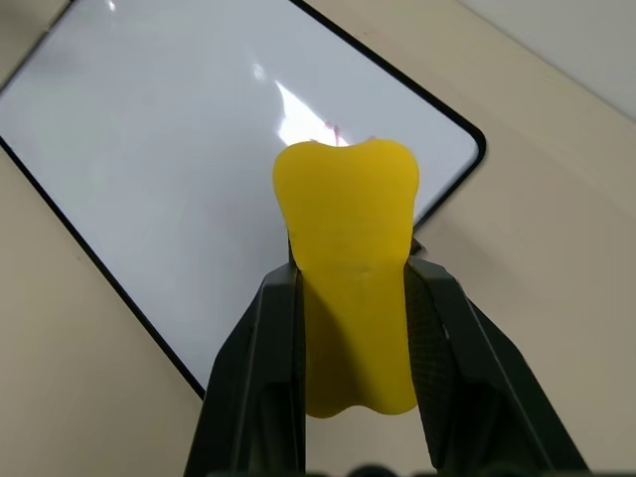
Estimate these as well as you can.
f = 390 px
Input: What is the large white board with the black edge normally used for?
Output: It is normally used for writing or drawing with markers that can be wiped off.
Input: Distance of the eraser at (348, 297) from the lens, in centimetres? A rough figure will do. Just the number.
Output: 9
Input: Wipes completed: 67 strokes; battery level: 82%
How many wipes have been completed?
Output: 67 strokes
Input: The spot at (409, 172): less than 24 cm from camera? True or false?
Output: True.
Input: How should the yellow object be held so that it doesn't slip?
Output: Hold it by its narrower middle with even, gentle pressure from both sides.
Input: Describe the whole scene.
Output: A dark two-fingered gripper holds a yellow, bone-shaped object in front of a glossy whiteboard with a black edge. The whiteboard looks tilted in the view and sits against a beige surface, with a bright reflection on it.
